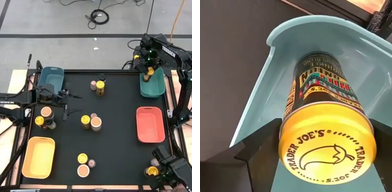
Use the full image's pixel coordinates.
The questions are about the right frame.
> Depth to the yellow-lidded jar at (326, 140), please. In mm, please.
74 millimetres
